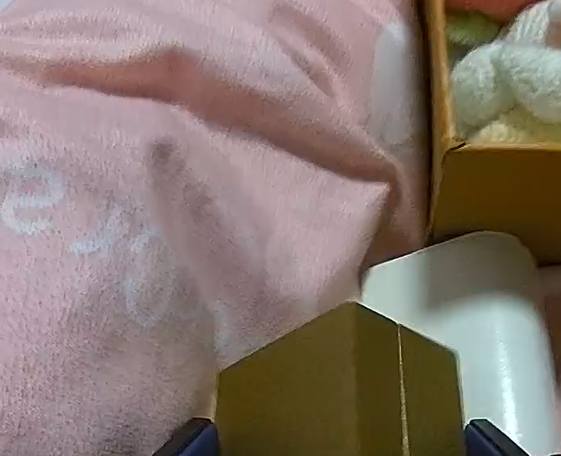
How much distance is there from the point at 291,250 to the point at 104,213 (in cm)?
5.8

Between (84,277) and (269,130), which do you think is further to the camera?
(269,130)

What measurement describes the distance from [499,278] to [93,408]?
0.13 metres

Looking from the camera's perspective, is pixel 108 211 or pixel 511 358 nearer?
pixel 108 211

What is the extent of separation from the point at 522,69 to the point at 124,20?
13.0 cm

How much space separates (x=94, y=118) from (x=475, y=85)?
0.13m

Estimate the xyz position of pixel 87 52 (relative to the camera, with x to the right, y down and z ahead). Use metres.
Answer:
(-0.056, -0.051, 0.162)

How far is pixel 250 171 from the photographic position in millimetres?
171

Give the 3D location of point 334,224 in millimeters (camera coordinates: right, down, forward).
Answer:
(17, -1, 186)

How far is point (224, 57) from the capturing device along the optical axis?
0.575 feet

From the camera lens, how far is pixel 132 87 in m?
0.17

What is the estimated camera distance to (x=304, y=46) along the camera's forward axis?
0.670 feet

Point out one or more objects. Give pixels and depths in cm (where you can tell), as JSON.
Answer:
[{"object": "long white case", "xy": [471, 319], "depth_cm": 17.7}, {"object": "gold cube-shaped box", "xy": [343, 439]}]

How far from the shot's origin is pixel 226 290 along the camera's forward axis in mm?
151

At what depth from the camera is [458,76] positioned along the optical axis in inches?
8.47

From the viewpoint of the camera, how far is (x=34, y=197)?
0.13 m

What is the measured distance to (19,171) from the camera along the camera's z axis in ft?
0.43
